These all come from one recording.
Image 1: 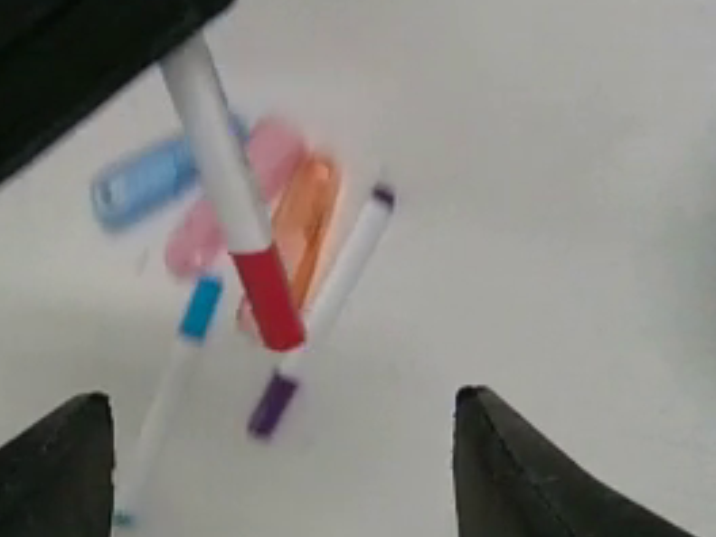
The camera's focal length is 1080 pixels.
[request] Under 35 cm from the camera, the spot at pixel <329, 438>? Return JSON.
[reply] {"value": false}
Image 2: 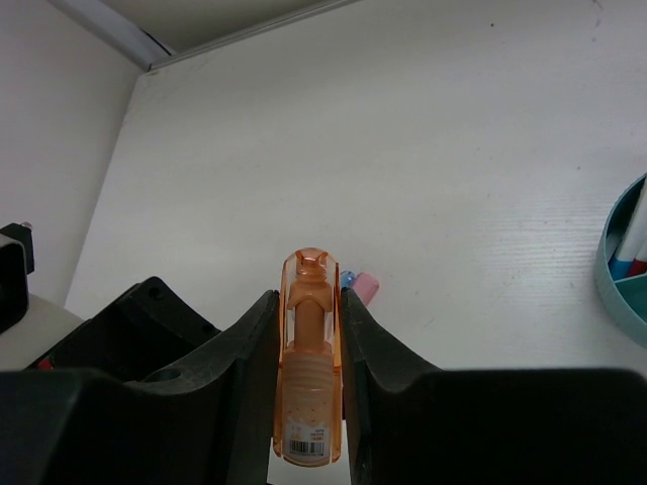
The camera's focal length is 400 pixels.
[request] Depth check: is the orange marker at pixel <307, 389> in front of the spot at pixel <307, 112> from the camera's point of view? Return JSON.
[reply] {"value": true}
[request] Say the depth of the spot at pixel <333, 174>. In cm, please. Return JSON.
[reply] {"value_cm": 53.3}
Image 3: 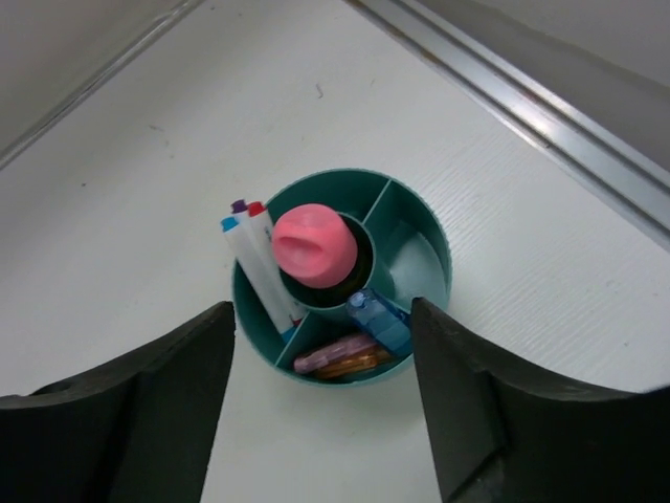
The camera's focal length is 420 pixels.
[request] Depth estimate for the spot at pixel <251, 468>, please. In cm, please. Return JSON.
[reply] {"value_cm": 33.9}
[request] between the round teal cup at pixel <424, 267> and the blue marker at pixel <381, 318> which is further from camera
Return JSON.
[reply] {"value": "round teal cup"}
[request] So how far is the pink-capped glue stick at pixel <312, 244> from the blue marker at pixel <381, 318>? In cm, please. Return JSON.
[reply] {"value_cm": 6.2}
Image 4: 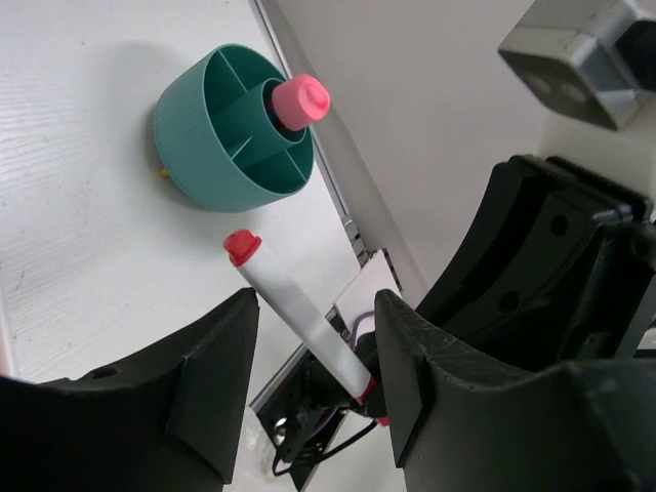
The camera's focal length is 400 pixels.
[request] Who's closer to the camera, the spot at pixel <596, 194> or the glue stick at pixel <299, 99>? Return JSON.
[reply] {"value": "spot at pixel <596, 194>"}
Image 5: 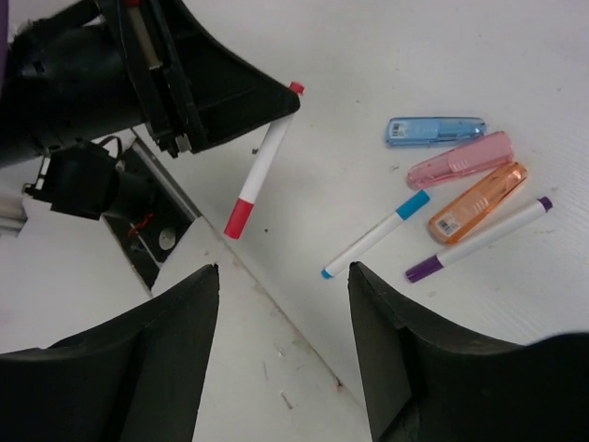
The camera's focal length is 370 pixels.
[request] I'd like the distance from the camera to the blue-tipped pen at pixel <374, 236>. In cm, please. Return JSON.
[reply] {"value_cm": 34.0}
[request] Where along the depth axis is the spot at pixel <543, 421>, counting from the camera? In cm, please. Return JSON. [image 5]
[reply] {"value_cm": 3.7}
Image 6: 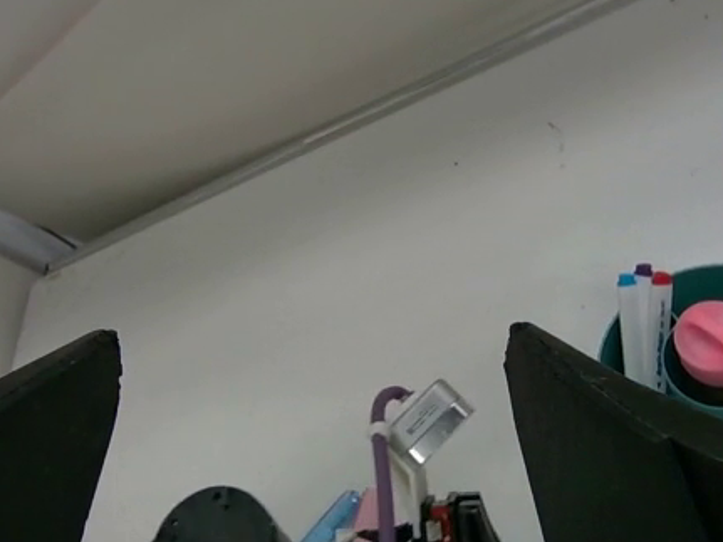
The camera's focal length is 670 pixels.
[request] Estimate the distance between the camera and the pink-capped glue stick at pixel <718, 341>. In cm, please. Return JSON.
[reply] {"value_cm": 36.1}
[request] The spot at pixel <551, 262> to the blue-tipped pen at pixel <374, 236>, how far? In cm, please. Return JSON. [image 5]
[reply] {"value_cm": 13.7}
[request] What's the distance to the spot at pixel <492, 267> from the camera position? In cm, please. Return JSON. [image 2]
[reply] {"value_cm": 40.2}
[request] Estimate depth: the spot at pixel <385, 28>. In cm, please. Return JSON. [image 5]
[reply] {"value_cm": 38.4}
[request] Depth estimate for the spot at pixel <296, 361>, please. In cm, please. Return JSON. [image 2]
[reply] {"value_cm": 14.6}
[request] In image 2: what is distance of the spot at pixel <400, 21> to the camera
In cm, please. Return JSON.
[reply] {"value_cm": 56.4}
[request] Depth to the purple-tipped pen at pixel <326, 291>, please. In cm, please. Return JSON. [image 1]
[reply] {"value_cm": 47.8}
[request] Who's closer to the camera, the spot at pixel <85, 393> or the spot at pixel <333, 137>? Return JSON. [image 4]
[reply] {"value": "spot at pixel <85, 393>"}
